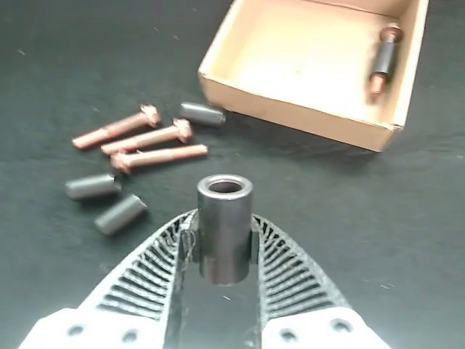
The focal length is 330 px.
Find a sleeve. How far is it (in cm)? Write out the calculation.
Pixel: (225, 211)
Opposite edges: (225, 174), (225, 285)
Size in the image = 285 - 174 = 111 px
Real size ≈ 4.1 cm
Depth = focal length · real size / size in the image = 330 · 4.1 / 111 = 12.2 cm
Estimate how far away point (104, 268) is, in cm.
25.8
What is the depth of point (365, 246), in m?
0.244
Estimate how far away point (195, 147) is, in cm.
28.5
